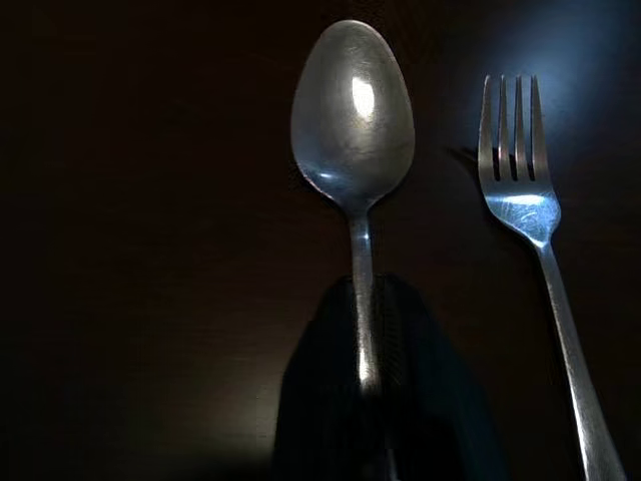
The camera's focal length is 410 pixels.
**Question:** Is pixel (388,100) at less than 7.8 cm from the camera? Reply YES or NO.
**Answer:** NO

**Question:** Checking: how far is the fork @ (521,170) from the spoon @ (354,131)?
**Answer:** 5.4 cm

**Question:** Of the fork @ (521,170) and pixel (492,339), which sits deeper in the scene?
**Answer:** the fork @ (521,170)

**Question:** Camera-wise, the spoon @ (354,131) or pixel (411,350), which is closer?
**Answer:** pixel (411,350)

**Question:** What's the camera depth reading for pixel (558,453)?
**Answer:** 9.4 cm

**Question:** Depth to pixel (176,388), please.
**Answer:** 9.5 cm

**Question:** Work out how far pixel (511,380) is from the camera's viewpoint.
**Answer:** 10.0 cm

